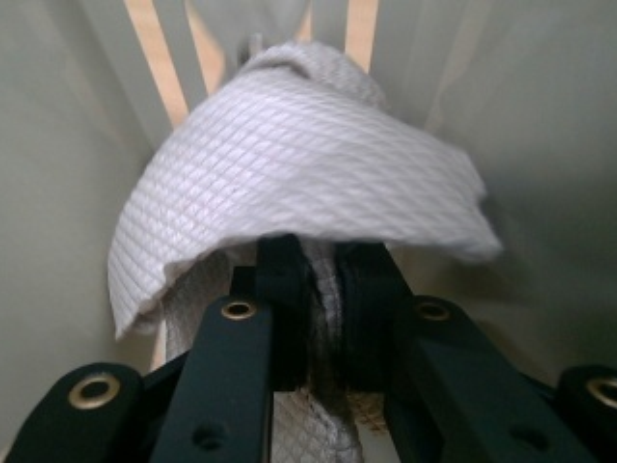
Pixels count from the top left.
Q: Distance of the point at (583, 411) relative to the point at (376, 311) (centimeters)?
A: Roughly 3.3 cm
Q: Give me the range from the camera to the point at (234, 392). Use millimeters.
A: Roughly 54 mm
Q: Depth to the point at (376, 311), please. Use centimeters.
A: Roughly 7.9 cm
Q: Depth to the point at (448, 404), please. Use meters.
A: Roughly 0.056 m
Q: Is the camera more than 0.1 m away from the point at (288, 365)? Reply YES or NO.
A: NO
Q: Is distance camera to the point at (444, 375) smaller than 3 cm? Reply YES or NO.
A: NO
